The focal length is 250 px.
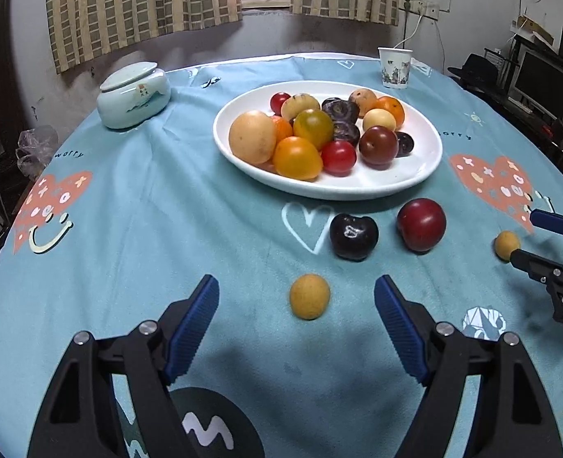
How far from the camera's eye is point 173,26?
0.598m

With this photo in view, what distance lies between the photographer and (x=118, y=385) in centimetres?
11.4

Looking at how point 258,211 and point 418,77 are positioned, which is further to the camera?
point 418,77

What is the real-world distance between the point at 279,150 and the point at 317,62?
1.411 feet

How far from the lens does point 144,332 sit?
0.072 m

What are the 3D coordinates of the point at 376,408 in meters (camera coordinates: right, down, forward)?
(0.052, 0.105, 0.111)

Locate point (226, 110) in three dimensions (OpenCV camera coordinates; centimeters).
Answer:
(-6.7, -14.0, 27.3)

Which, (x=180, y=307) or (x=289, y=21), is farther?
(x=289, y=21)

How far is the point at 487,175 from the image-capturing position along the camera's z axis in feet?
0.761

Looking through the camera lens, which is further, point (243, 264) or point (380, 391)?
point (243, 264)

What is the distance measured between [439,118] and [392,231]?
280mm

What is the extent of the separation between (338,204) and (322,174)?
3.7cm

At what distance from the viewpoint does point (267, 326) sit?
0.149 meters

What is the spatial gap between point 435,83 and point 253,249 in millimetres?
567

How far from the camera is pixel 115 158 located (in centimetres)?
26.8

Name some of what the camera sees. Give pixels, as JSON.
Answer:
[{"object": "white plate", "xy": [418, 174]}]

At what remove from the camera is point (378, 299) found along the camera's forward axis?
0.355ft

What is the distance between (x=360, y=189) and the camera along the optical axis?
6.89 inches
